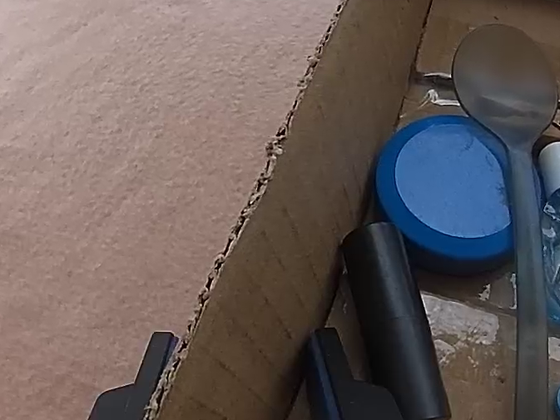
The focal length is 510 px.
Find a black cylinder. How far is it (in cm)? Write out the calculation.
Location: (393, 323)
Endpoints: (361, 333), (426, 317)
Apparent size = √((426 − 361)² + (333 − 317)²) = 67 px
Physical size ≈ 1.6 cm
Distance from the camera = focal length × physical size / apparent size = 510 × 1.6 / 67 = 12.2 cm
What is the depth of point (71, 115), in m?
0.205
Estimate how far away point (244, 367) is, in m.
0.093
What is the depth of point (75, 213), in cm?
17.5
